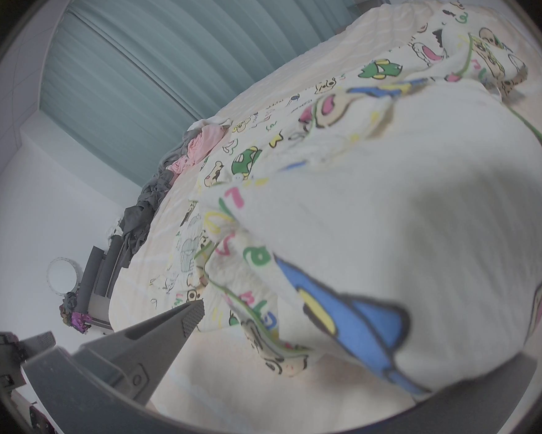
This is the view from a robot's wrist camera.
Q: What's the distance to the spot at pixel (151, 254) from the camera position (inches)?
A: Approximately 13.6 inches.
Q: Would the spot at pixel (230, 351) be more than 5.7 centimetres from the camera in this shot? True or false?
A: true
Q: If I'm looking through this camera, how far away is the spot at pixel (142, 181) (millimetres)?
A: Depth: 1978 millimetres.
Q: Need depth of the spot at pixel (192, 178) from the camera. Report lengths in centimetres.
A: Somewhere near 42.4 centimetres.
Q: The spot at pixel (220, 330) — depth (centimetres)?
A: About 11.6 centimetres.
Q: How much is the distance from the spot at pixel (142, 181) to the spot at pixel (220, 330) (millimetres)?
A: Around 2720 millimetres, point to point.
